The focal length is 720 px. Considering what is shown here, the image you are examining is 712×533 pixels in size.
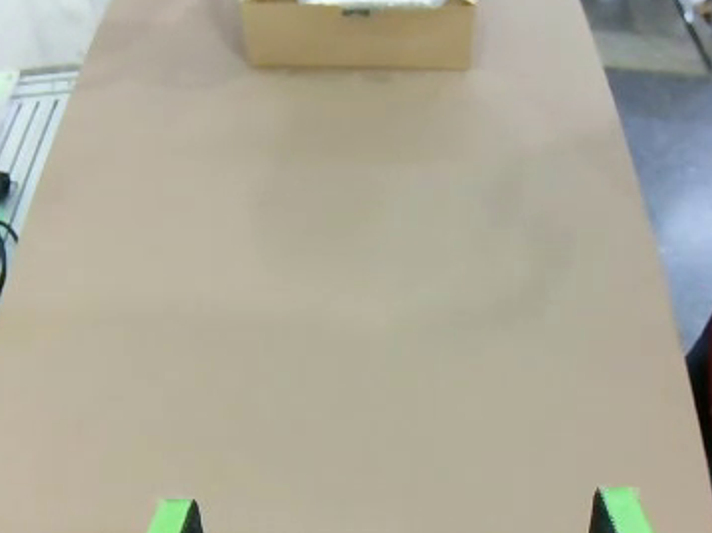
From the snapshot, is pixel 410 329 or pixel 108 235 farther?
pixel 108 235

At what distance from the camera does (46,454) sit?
526mm

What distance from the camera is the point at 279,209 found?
65.9 centimetres

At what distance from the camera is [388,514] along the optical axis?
1.622 ft

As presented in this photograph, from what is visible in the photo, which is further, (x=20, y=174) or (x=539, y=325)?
(x=20, y=174)

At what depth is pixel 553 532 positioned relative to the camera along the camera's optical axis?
48.0 centimetres

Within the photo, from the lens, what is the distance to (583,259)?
618mm

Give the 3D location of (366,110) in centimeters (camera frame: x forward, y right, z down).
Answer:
(73.1, 1.0, -16.0)

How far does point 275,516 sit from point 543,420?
0.213m

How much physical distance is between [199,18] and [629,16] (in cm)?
194.9

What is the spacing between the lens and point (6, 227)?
808 mm

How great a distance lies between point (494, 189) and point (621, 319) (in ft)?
0.560

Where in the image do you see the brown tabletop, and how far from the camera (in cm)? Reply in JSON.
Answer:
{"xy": [329, 315], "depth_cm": 59.2}

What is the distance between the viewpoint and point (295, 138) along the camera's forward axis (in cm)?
71.2

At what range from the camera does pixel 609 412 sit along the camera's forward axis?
0.532 metres

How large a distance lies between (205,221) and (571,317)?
334 millimetres

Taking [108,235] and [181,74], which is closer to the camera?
[108,235]

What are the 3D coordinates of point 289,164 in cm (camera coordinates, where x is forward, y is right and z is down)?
(69.1, -6.4, -9.8)
